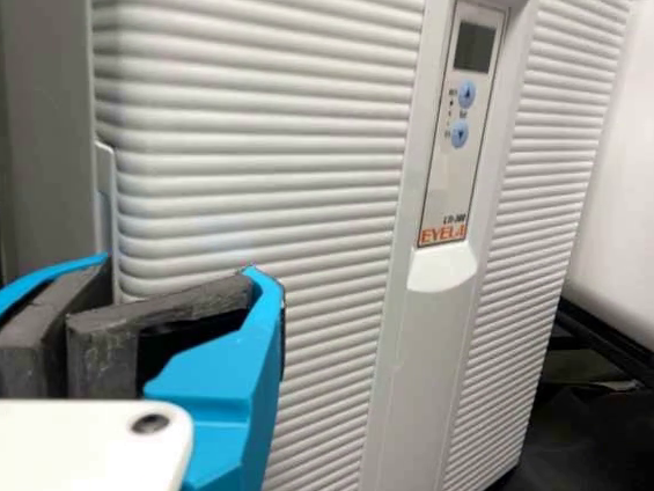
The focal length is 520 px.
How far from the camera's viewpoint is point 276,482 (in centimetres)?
26.1

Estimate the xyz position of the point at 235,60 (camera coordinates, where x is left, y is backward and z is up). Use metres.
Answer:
(0.032, -0.181, 0.065)

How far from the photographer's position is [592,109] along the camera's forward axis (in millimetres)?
358

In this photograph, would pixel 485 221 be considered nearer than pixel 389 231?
No

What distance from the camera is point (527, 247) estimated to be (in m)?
0.356

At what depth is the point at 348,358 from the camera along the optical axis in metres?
0.268

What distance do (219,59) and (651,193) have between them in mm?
344

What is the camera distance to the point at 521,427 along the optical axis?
449 mm

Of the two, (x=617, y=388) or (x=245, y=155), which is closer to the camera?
(x=245, y=155)

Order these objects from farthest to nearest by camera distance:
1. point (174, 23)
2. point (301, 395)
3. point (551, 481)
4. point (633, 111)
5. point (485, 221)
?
point (551, 481) → point (633, 111) → point (485, 221) → point (301, 395) → point (174, 23)

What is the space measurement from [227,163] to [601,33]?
0.269 meters

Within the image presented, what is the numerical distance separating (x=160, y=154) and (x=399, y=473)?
0.254 metres

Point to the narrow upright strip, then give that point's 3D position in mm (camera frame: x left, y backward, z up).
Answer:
[107, 197], at (81, -189, 18)

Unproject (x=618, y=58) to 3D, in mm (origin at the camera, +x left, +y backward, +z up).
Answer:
(-196, -357, 126)

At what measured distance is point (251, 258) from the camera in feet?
0.694

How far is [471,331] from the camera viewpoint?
33.8 centimetres

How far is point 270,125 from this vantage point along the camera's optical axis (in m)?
0.198

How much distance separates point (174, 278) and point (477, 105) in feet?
0.593
